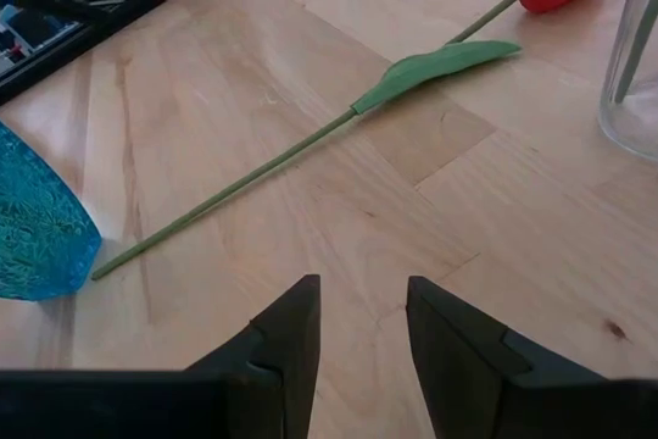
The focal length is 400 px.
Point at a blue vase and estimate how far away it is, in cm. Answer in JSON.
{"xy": [17, 231], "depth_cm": 19.6}
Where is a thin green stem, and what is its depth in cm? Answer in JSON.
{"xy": [223, 195], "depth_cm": 22.8}
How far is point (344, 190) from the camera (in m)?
0.196
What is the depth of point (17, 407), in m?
0.035
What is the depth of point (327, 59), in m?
0.282
